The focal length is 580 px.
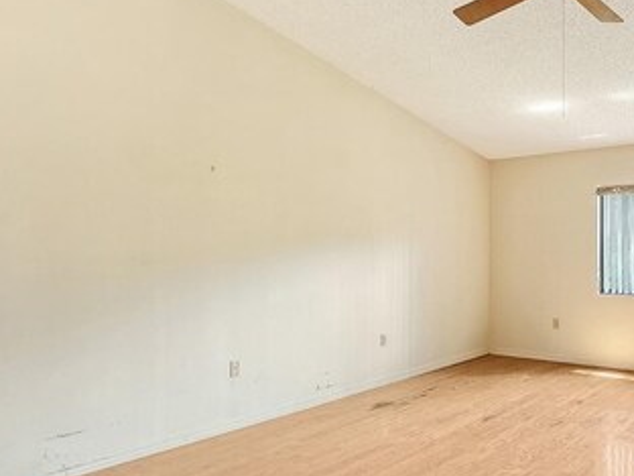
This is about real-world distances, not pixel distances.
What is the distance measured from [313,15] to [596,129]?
9.56 feet

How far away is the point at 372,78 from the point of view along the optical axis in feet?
16.9

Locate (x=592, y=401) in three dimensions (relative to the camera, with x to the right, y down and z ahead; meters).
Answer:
(2.25, 1.35, 4.41)

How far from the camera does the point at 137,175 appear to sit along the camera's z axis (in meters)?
3.87

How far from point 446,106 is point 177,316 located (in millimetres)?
3085

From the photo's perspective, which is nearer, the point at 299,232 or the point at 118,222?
the point at 118,222

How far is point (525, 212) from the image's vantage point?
6.46 metres

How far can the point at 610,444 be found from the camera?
11.2 ft

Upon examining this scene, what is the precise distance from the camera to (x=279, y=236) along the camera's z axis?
181 inches

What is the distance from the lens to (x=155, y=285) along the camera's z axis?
3.93 meters

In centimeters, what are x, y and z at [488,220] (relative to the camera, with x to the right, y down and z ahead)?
(209, -21, 680)

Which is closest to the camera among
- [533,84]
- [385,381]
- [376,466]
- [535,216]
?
[376,466]

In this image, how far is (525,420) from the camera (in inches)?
159

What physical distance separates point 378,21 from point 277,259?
191cm

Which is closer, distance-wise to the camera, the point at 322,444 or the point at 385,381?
the point at 322,444

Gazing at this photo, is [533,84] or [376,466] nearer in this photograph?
[376,466]

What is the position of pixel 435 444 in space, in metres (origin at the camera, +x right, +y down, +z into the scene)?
(0.77, 1.34, 3.67)

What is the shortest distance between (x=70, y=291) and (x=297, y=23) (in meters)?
2.42

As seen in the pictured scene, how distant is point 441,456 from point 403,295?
234 centimetres

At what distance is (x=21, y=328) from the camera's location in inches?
135

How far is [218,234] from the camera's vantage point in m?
4.24

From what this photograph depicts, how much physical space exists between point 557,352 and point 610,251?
4.26 ft

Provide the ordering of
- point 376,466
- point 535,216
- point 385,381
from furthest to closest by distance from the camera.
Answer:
1. point 535,216
2. point 385,381
3. point 376,466
